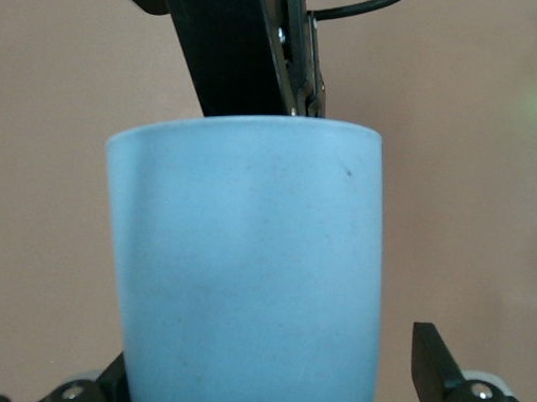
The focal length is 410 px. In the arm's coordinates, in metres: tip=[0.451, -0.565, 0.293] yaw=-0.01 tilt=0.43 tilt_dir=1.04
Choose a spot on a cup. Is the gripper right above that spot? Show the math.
Cup: at (247, 216)
Where the gripper would land: (292, 346)
Offset right in the image ≈ -0.023 m
Offset up in the image ≈ 0.035 m
Image right, in the arm's axes = (cos(yaw), sin(yaw)) = (cos(-0.01), sin(-0.01)) = (1.000, -0.010)
Image up, in the arm's axes = (-sin(yaw), cos(yaw)) = (0.010, 1.000)
Move = offset right · image right + offset up · image up = -0.023 · (1.000, -0.010) + 0.035 · (0.010, 1.000) = (-0.023, 0.035) m
Target = tip + move = (0.451, -0.565) + (-0.023, 0.035) = (0.428, -0.530) m
Length of the move = √((-0.023)² + 0.035²) = 0.042 m
Lined up (within 0.02 m)? 0.042 ≥ 0.02, so no
